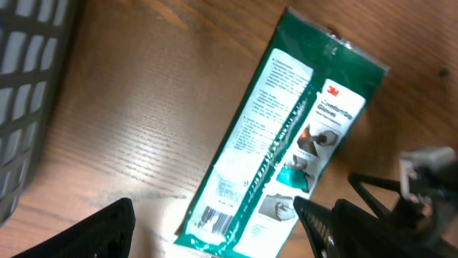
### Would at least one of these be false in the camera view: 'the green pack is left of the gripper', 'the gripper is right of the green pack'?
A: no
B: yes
B

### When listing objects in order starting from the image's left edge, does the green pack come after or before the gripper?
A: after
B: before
A

